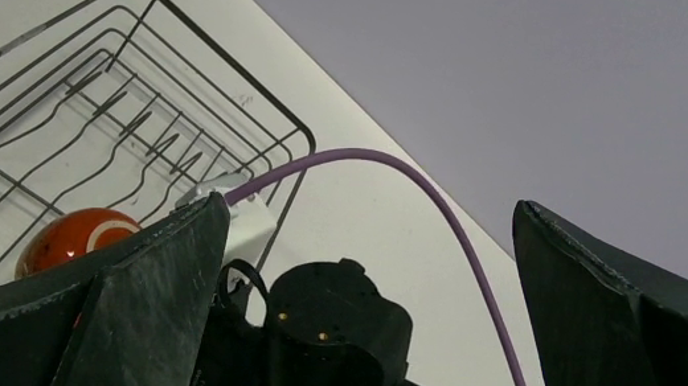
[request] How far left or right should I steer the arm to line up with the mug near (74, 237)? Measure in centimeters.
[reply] left 20.0
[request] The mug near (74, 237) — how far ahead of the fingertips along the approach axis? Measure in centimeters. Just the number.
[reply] 8.3
